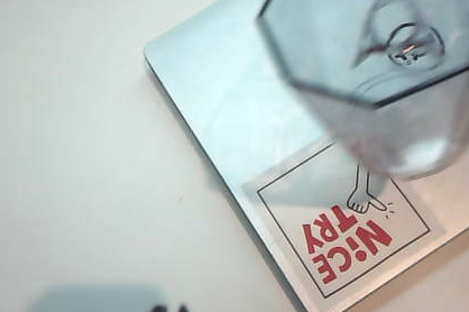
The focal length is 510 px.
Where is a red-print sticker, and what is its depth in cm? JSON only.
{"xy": [347, 218], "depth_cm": 31.9}
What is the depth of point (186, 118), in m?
0.356
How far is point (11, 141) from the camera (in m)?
0.390
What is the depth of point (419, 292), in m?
0.318
